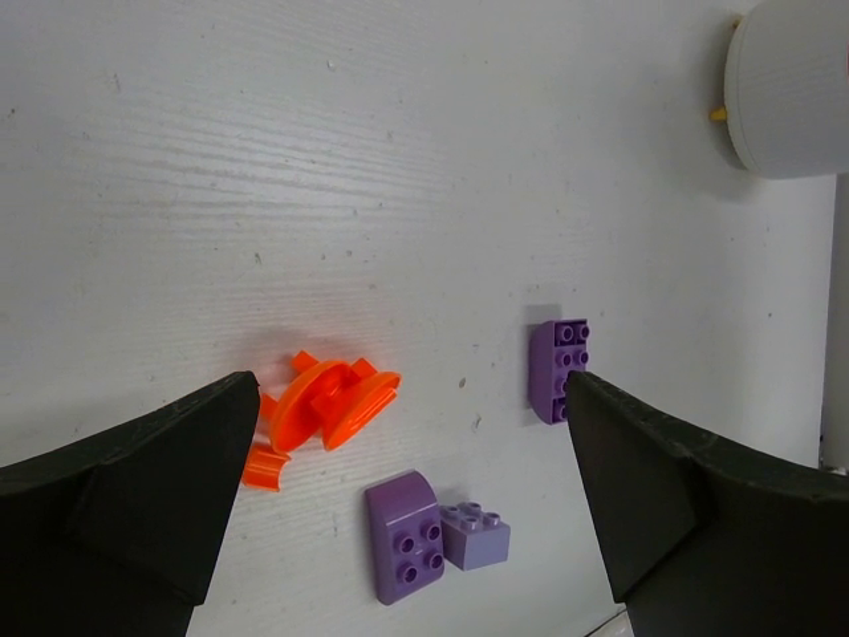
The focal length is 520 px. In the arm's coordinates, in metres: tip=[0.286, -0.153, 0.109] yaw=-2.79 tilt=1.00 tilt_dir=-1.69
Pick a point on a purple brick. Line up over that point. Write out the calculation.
Purple brick: pixel (475, 536)
Spot straight below the gripper: (292, 356)
Offset right in the picture: about 0.087 m
Offset up in the picture: about -0.097 m
Picture right, in the arm's axes = (cos(yaw), sin(yaw)) = (cos(-2.79), sin(-2.79)) = (-0.939, -0.344)
Picture up, in the arm's axes = (-sin(yaw), cos(yaw)) = (0.344, -0.939)
Move = offset right * picture right + offset up * picture up = 0.087 * (-0.939, -0.344) + (-0.097) * (0.344, -0.939) = (-0.115, 0.061) m
New position = tip + move = (0.286, -0.153) + (-0.115, 0.061) = (0.171, -0.092) m
Distance to move = sqrt((-0.115)^2 + 0.061^2) = 0.130 m
Lined up to begin with (within 0.02 m)? 0.130 >= 0.02, so no
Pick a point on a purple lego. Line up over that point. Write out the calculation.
Purple lego: pixel (402, 503)
Spot straight below the gripper: (292, 356)
Offset right in the picture: about 0.053 m
Offset up in the picture: about -0.076 m
Picture right, in the arm's axes = (cos(yaw), sin(yaw)) = (cos(-2.79), sin(-2.79)) = (-0.939, -0.344)
Picture up, in the arm's axes = (-sin(yaw), cos(yaw)) = (0.344, -0.939)
Move = offset right * picture right + offset up * picture up = 0.053 * (-0.939, -0.344) + (-0.076) * (0.344, -0.939) = (-0.076, 0.053) m
New position = tip + move = (0.286, -0.153) + (-0.076, 0.053) = (0.210, -0.100) m
Distance to move = sqrt((-0.076)^2 + 0.053^2) = 0.093 m
Lined up to begin with (within 0.02 m)? 0.093 >= 0.02, so no
